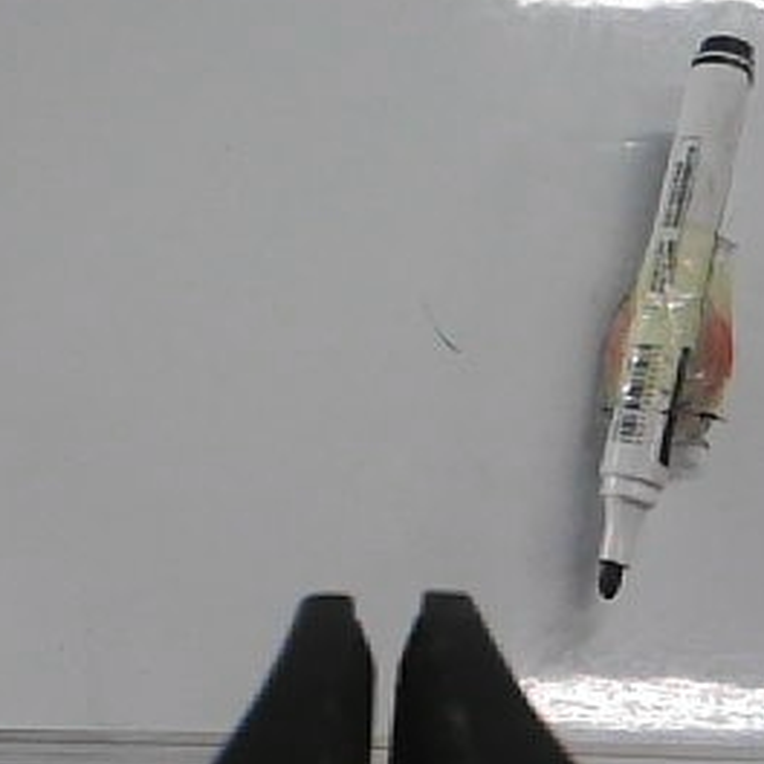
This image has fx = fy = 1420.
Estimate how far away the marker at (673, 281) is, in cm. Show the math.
Actual span ≈ 13.8 cm
Edges: (610, 598), (722, 36)
Apparent span = √((722 - 610)² + (598 - 36)²) = 573 px
Distance from the camera = focal length × actual span / apparent span = 1420 × 13.8 / 573 = 34.2 cm
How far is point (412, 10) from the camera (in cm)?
38.0
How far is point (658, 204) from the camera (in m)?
0.34
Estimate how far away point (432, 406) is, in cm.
34.2
